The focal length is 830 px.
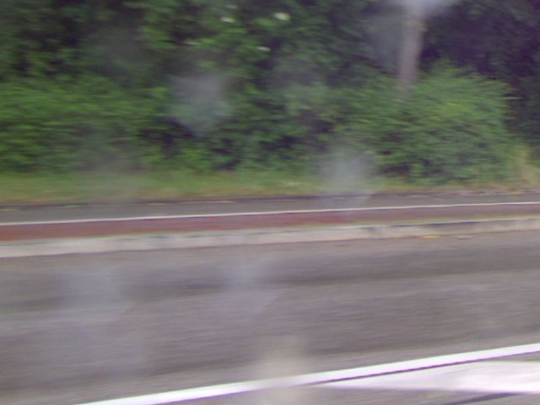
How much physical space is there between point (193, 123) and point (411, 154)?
12.0 ft

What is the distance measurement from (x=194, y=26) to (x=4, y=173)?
4389 millimetres

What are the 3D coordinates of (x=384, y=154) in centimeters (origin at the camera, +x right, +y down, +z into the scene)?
(178, -70, 1294)

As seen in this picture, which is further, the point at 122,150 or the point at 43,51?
the point at 43,51

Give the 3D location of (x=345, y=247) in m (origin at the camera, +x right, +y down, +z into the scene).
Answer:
(0.77, 0.45, 8.53)

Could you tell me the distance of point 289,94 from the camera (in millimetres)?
13837

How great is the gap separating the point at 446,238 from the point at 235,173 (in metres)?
4.75

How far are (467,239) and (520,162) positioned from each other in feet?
16.2

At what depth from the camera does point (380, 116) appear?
13.1 metres

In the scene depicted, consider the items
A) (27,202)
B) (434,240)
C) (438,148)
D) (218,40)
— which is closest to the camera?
(434,240)

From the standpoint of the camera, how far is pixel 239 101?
13822mm

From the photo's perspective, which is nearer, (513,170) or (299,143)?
(513,170)

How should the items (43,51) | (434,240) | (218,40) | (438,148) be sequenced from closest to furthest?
(434,240) → (438,148) → (218,40) → (43,51)

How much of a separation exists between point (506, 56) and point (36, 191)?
10.1 m

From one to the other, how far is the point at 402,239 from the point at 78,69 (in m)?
8.10

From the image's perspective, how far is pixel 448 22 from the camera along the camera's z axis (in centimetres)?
1667

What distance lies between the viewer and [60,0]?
16.7 m

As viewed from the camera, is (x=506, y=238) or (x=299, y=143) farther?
(x=299, y=143)

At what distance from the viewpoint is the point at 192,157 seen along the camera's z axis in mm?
14106

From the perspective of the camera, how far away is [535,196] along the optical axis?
11005mm

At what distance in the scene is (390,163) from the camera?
13299 mm

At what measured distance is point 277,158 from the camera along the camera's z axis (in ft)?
45.7

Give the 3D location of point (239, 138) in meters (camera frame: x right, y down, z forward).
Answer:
(-0.48, -1.02, 14.11)
